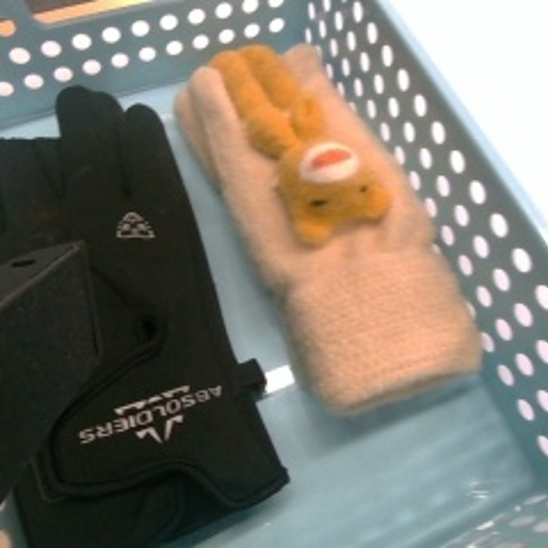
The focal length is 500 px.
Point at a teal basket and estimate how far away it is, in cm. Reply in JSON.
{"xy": [514, 460], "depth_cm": 20.3}
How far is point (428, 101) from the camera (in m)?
0.196
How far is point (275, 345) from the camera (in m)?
0.218
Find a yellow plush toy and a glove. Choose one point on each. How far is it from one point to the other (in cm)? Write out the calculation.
Yellow plush toy: pixel (334, 192), depth ≈ 19.0 cm
Glove: pixel (357, 275), depth ≈ 19.1 cm
Gap in the image plane ≈ 3.3 cm
Depth gap = 19.1 - 19.0 = 0.1 cm
Straight-line distance = sqrt(gap in the image plane^2 + depth gap^2) = sqrt(3.3^2 + 0.1^2) = 3.3 cm
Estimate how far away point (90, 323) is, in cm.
9.0
